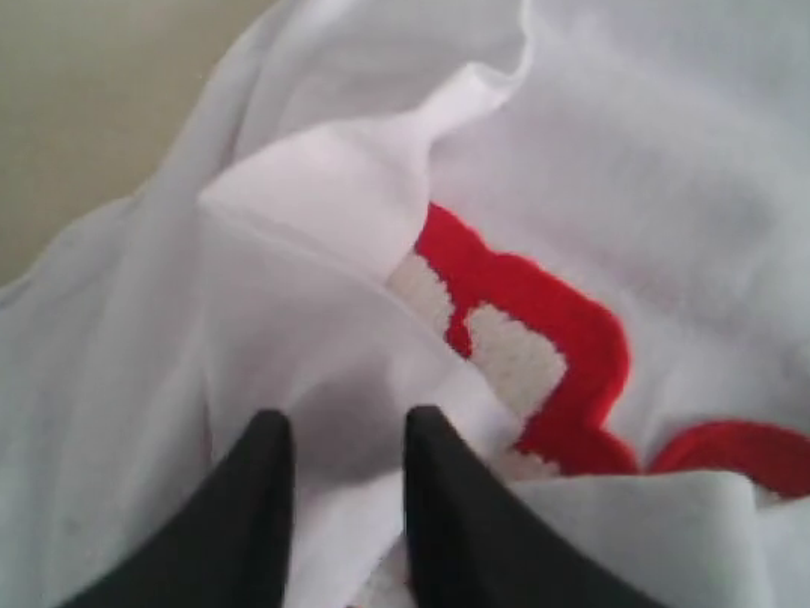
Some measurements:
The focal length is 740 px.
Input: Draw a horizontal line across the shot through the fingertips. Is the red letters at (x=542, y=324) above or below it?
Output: above
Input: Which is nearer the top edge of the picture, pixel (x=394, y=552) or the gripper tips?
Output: the gripper tips
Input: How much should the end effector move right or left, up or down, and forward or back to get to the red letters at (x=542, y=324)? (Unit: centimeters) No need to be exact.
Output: right: 4; up: 1; forward: 4
